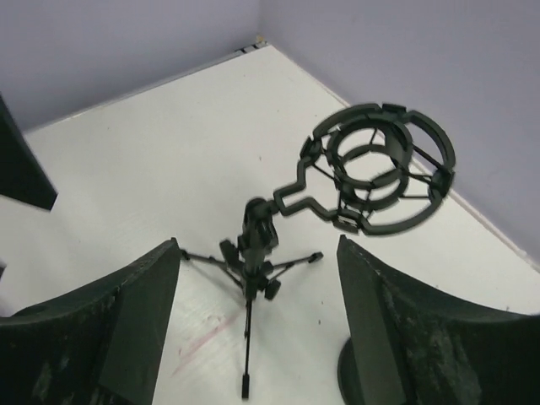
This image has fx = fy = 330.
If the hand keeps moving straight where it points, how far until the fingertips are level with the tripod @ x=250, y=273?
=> 2.7 in
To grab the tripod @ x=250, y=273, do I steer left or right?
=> left
